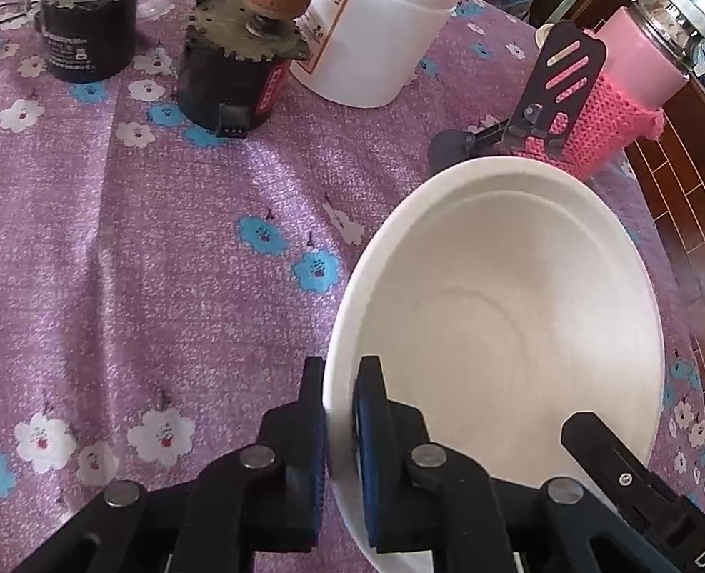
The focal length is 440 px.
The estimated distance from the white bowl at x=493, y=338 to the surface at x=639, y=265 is 0.07 m.
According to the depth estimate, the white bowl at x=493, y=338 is 0.17 m from the camera.
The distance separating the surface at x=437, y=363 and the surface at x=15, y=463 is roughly 0.17 m.
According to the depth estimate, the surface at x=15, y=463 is 0.12 m from the camera.
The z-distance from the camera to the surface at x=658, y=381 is 0.15 m.
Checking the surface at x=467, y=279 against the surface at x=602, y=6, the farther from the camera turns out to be the surface at x=602, y=6.
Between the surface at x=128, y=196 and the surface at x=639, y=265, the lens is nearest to the surface at x=639, y=265.
